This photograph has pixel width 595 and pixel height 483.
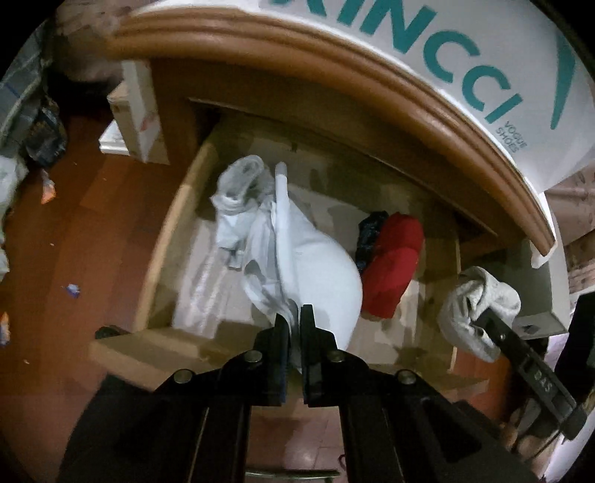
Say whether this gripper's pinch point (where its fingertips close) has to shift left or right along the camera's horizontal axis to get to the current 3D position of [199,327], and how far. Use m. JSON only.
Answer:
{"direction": "left", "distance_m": 0.096}

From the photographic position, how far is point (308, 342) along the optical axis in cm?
8.4

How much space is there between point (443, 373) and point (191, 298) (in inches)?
12.05

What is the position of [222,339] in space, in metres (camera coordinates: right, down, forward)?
(-0.073, 0.086, 0.207)

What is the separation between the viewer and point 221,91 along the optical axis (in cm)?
11.8

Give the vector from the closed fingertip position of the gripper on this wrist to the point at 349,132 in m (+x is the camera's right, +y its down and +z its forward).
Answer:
(0.036, -0.116, 0.006)

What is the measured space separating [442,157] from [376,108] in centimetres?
6.1

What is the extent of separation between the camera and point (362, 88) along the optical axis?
9.9cm

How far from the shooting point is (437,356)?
0.768 ft

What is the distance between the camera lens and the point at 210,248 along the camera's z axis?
0.23 m

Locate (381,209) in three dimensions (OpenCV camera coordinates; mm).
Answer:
(119, -60, 302)

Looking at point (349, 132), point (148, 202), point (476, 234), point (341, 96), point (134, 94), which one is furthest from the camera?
point (148, 202)

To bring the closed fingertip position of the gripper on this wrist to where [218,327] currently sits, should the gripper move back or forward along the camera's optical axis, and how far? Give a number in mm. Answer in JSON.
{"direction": "forward", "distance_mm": 79}

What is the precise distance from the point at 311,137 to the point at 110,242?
49.5 cm

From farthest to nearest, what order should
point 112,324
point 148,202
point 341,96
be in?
point 148,202, point 112,324, point 341,96

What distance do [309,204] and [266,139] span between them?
0.342ft

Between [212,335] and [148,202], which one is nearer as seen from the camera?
[212,335]

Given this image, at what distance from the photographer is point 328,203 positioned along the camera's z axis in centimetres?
28.0

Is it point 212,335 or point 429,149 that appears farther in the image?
point 212,335

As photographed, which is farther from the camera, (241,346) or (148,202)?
(148,202)

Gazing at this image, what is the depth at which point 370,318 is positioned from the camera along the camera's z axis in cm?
25.6

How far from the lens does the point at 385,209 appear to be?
30.5 centimetres

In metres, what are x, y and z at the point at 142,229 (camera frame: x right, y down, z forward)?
(-0.357, -0.053, 0.444)

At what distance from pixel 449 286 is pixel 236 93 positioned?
1.025 ft

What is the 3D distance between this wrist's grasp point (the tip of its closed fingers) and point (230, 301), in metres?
0.11

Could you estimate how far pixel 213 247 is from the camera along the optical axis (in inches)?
8.93

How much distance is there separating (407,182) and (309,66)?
289mm
